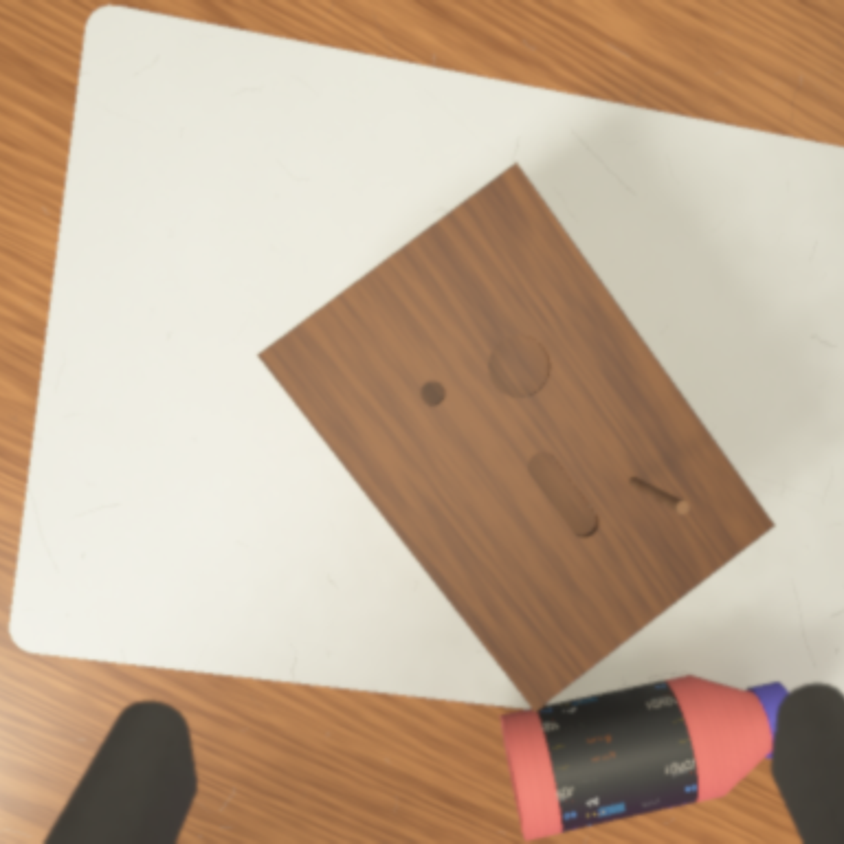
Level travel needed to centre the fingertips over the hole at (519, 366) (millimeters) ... 71 millimeters
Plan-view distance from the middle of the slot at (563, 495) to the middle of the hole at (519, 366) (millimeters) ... 51 millimeters
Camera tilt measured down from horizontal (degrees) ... 86°
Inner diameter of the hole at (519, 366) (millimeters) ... 23 millimeters
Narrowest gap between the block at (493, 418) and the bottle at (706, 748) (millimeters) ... 16 millimeters
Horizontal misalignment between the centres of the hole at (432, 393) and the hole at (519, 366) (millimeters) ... 33 millimeters
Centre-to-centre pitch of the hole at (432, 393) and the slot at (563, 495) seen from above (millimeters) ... 62 millimeters
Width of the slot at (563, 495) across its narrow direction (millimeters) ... 11 millimeters
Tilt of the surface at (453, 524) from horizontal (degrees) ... 0°
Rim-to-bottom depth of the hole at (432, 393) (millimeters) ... 9 millimeters
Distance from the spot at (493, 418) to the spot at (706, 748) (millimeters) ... 162 millimeters
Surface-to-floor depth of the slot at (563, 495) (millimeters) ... 5 millimeters
